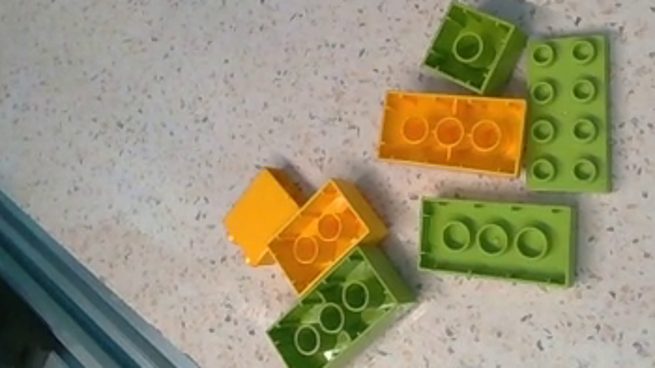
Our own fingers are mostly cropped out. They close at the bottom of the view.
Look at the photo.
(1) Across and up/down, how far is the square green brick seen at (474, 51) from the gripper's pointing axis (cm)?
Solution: right by 7 cm, down by 5 cm
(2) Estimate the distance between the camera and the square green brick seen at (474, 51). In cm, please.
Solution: around 32 cm
